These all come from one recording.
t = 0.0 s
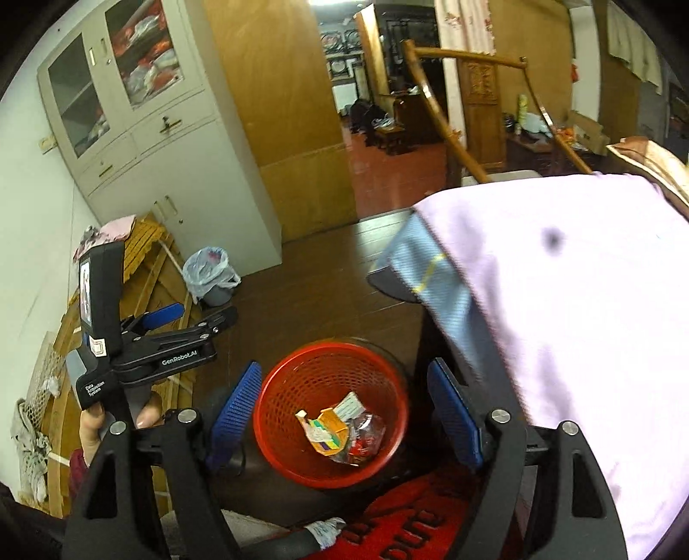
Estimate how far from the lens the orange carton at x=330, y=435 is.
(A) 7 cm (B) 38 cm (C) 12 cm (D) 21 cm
B
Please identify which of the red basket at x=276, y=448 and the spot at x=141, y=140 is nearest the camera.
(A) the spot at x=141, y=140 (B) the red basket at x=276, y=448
B
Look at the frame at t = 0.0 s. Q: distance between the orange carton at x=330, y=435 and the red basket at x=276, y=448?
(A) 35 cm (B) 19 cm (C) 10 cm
C
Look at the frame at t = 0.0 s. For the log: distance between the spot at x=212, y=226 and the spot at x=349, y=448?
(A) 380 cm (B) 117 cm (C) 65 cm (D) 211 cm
B
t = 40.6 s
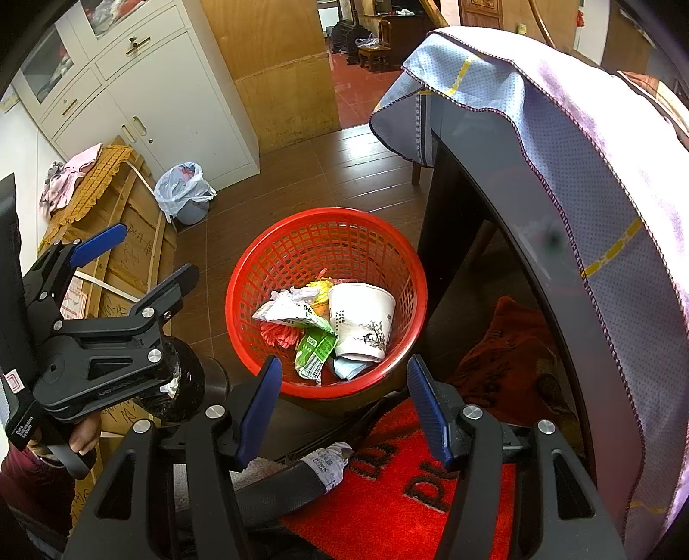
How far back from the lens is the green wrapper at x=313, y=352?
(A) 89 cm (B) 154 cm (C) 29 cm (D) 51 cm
C
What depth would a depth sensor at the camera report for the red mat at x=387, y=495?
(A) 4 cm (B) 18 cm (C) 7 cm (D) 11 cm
B
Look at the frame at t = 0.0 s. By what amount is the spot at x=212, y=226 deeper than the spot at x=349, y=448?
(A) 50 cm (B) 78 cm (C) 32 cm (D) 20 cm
B
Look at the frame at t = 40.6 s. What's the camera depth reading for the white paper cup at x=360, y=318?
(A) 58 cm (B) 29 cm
B
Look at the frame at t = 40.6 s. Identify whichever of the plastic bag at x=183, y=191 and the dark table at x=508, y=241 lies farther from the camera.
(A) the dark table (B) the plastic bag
B
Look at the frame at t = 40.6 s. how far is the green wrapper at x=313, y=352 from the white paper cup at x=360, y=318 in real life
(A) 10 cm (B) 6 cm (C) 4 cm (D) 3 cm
B
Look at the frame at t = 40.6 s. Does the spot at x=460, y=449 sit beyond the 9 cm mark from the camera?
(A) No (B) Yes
A
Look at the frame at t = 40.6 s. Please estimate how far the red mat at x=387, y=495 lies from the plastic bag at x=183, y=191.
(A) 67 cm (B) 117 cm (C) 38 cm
B
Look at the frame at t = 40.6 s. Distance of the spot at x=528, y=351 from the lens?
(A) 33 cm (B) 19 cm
A
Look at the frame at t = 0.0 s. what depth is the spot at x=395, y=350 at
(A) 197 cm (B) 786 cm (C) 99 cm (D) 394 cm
C
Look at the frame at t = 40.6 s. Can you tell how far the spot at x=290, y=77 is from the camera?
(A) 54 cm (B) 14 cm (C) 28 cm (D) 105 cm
D
